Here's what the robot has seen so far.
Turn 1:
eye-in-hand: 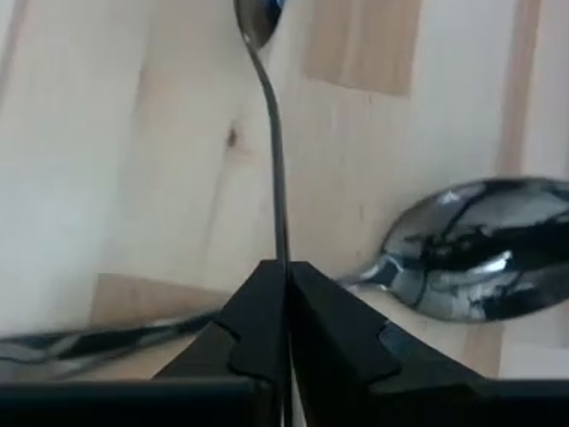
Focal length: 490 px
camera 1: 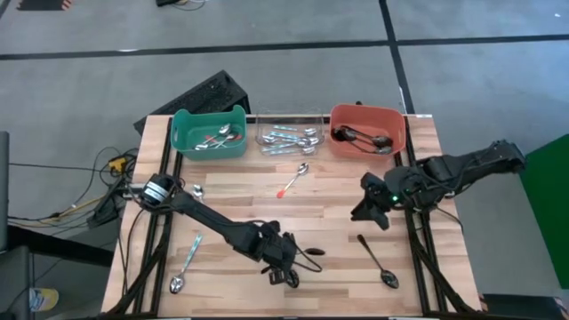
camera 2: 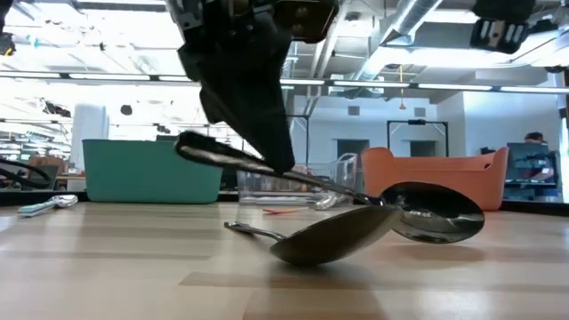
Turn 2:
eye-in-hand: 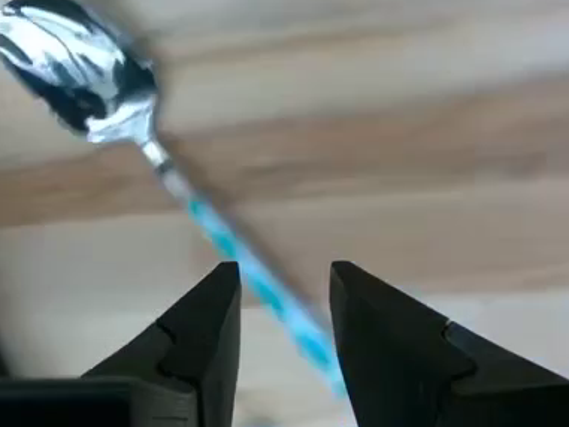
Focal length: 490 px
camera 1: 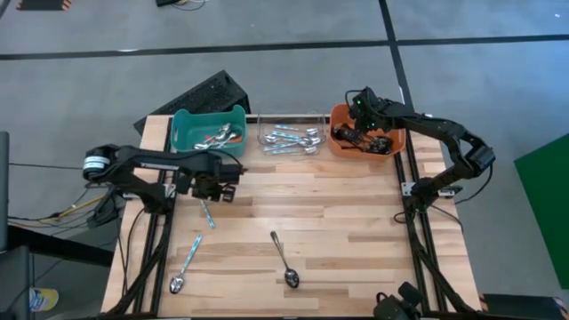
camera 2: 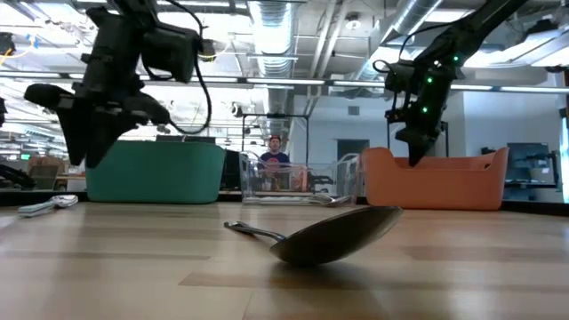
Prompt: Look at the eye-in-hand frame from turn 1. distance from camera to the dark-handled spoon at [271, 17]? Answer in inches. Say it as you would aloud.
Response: six inches

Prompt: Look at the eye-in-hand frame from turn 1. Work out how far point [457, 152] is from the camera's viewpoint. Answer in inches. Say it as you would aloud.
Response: seven inches

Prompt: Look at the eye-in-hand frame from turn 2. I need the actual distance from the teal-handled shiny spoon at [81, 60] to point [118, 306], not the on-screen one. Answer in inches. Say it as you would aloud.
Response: four inches

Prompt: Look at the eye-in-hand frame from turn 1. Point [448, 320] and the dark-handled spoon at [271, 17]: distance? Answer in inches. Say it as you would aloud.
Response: four inches

